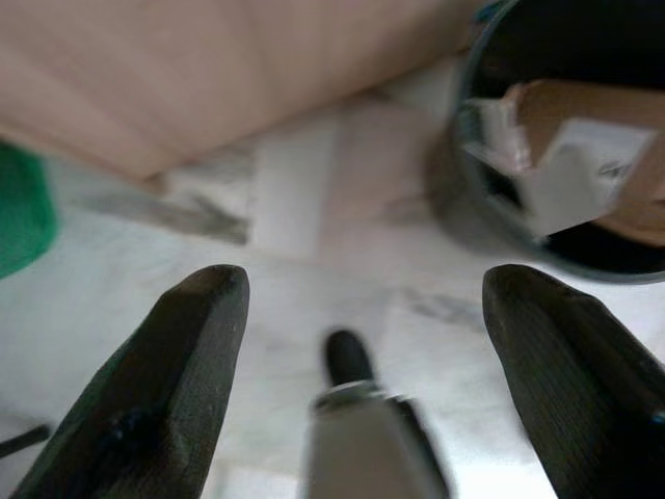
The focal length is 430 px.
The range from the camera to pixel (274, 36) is 37 centimeters.
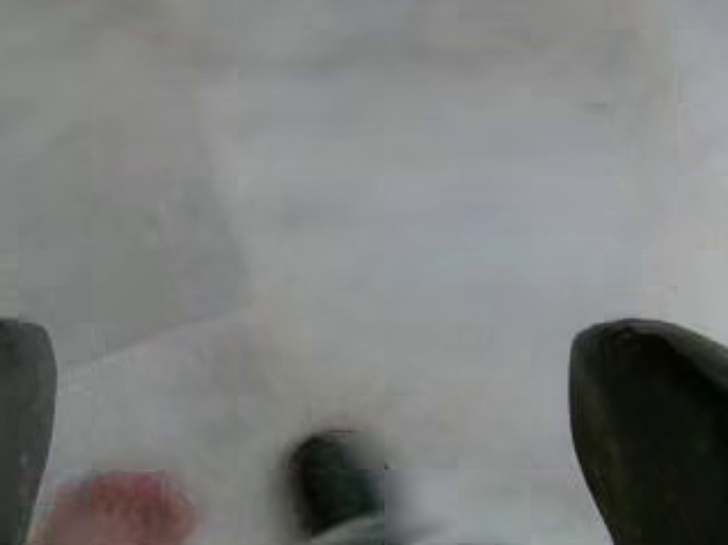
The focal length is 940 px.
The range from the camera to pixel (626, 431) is 9 centimeters.
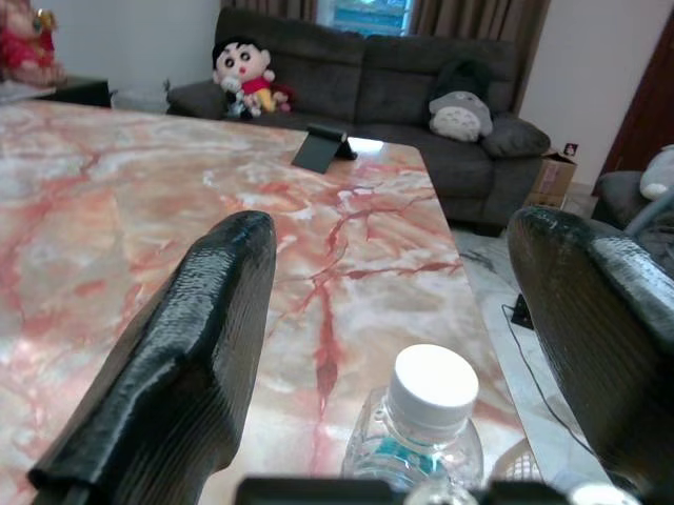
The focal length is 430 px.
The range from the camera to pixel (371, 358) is 33 centimeters.
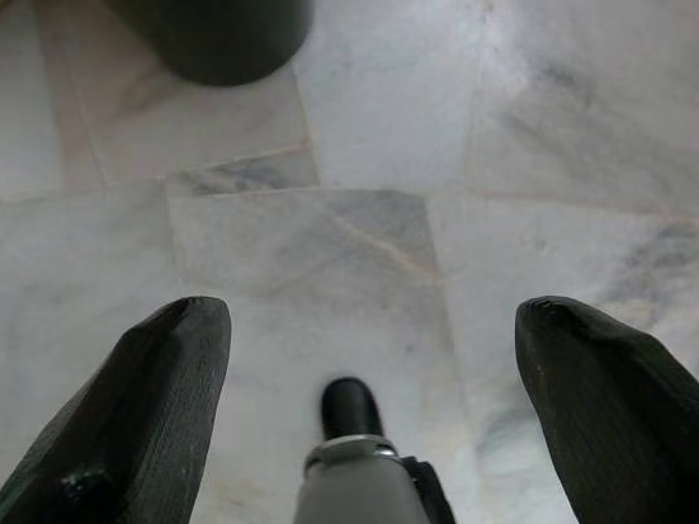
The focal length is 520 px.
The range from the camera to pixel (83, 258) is 65 centimeters.
